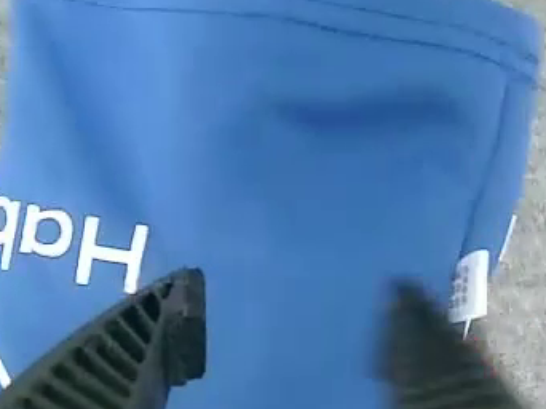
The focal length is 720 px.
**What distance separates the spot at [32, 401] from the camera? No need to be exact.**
approximately 4 in

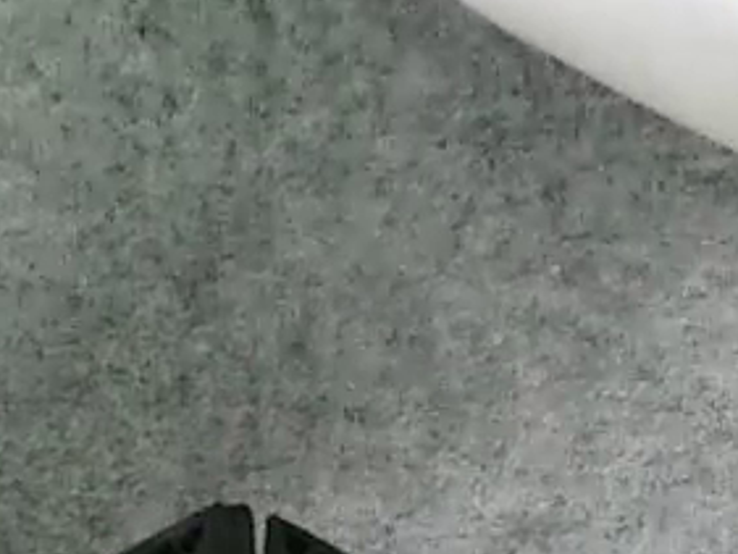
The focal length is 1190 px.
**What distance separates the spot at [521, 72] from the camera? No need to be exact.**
approximately 8 in

